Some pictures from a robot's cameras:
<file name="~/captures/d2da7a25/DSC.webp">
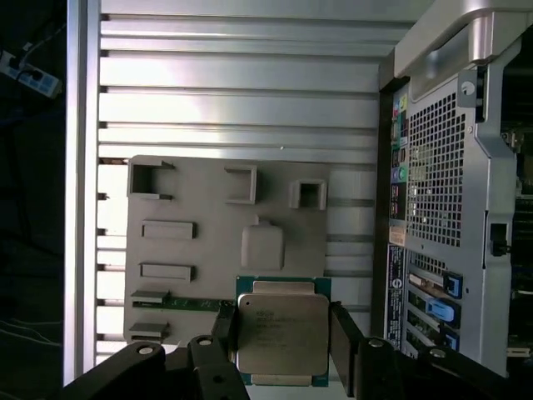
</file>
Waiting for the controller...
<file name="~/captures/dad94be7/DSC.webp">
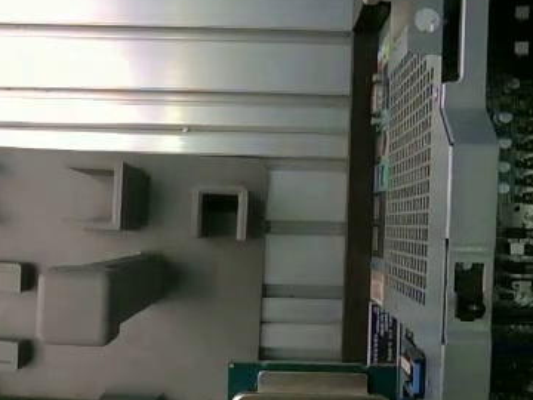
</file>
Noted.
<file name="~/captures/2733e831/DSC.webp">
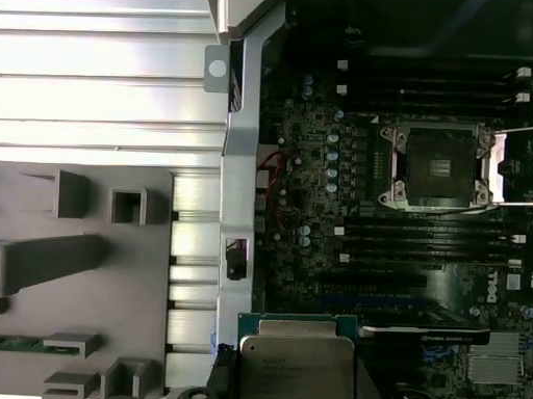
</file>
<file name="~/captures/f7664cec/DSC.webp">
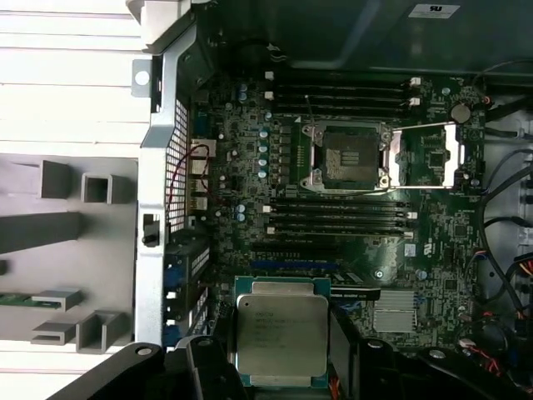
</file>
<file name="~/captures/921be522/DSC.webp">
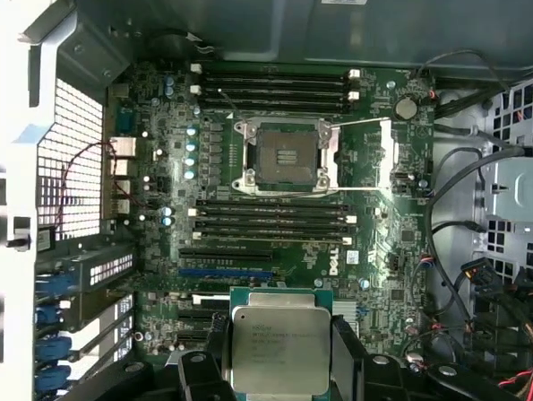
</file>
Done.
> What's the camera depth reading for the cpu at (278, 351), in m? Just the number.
0.151
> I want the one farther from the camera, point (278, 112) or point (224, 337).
point (278, 112)
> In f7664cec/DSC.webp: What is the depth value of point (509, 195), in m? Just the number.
0.363
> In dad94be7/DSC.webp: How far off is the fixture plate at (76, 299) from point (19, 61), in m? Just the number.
0.213
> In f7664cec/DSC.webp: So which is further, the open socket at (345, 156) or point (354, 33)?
open socket at (345, 156)
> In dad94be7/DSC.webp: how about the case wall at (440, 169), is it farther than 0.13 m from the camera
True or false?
True
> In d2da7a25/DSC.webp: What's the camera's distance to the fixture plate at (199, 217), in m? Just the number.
0.359
